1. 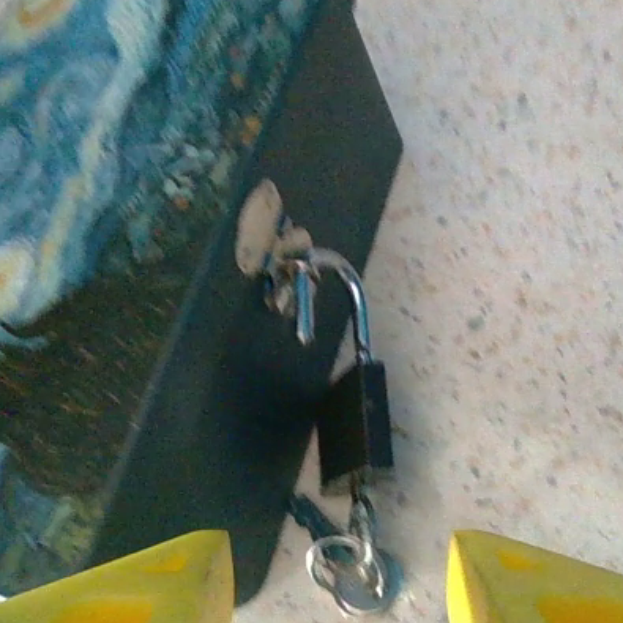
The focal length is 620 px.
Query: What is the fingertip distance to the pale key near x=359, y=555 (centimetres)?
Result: Roughly 6.8 cm.
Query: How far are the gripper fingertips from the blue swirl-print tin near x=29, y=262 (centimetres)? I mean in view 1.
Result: Roughly 10.5 cm.
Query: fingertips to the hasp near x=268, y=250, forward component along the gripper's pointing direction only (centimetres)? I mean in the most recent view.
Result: Roughly 7.0 cm.
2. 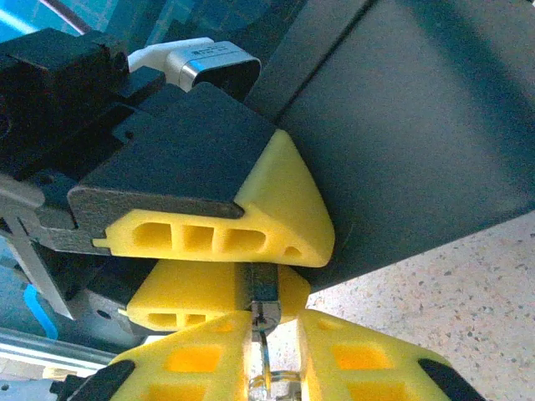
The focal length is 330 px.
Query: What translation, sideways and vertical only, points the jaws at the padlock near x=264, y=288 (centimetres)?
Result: Left by 0.3 cm, then up by 1.1 cm.
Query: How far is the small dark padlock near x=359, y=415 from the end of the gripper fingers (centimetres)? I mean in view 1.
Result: Roughly 6.3 cm.
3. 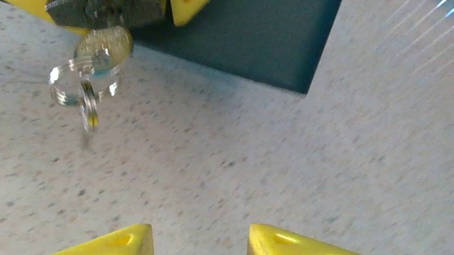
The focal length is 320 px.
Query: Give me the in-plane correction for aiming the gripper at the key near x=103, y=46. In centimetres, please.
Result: Left by 2.6 cm, then up by 5.3 cm.
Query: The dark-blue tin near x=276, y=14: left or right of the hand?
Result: Right.
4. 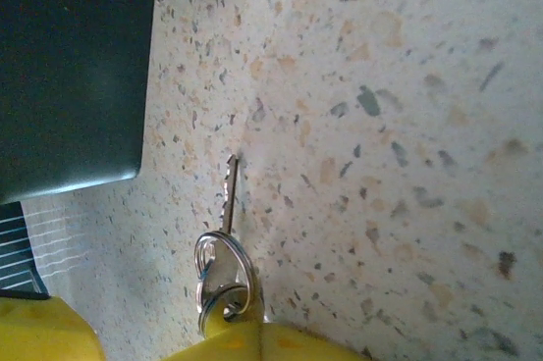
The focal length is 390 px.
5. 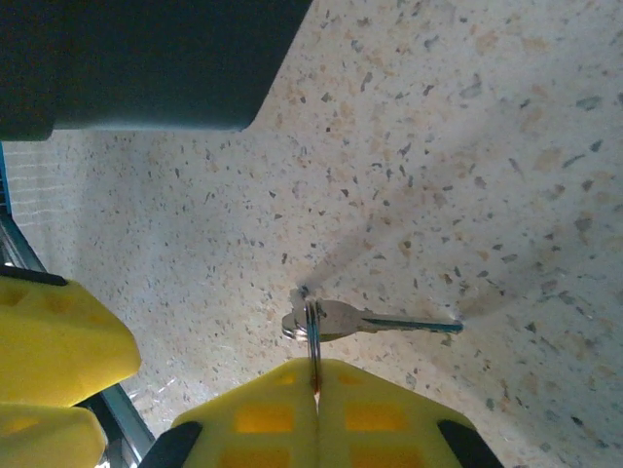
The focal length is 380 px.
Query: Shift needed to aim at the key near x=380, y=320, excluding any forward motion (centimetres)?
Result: Right by 1.7 cm, then up by 0.5 cm.
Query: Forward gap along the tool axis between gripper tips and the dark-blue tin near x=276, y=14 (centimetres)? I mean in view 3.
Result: Roughly 5.4 cm.
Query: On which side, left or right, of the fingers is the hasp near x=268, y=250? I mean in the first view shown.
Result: Left.
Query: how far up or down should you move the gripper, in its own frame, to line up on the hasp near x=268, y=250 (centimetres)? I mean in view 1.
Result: Up by 2.5 cm.
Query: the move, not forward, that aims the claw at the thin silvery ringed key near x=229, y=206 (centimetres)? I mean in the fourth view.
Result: Left by 0.8 cm, then up by 2.9 cm.
